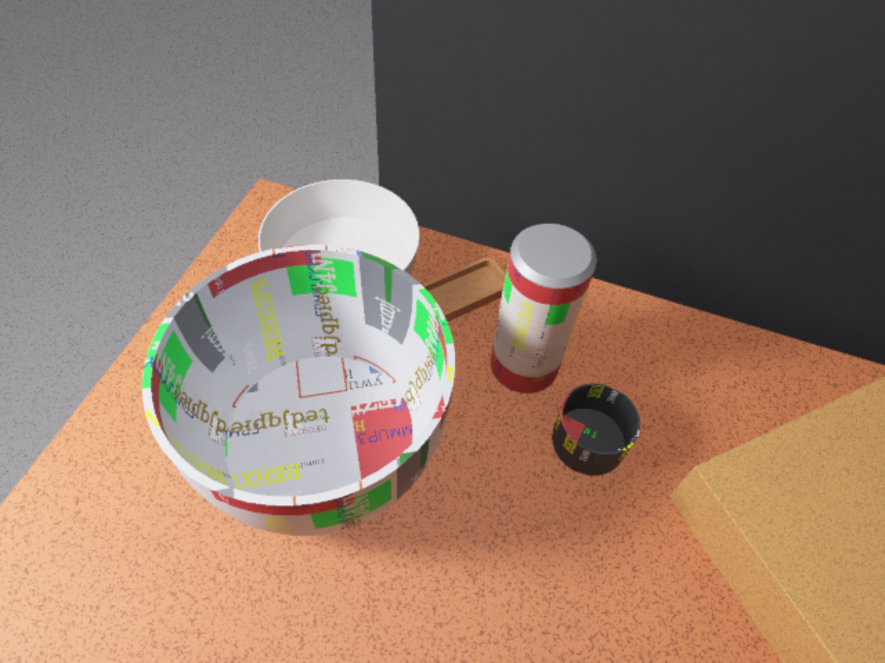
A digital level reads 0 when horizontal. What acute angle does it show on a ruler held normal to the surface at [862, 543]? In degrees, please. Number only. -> 90
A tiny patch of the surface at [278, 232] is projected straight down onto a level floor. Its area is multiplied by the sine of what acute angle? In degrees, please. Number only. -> 10
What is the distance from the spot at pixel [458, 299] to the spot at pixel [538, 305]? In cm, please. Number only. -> 14
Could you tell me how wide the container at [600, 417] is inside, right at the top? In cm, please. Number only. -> 5
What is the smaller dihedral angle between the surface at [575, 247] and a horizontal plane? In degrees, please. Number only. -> 0
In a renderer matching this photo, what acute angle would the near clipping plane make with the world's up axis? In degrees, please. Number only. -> 55
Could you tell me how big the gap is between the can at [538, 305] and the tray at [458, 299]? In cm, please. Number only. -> 4
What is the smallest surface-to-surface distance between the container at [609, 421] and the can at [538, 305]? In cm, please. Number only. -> 2
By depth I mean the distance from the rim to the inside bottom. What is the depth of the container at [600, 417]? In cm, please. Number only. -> 3
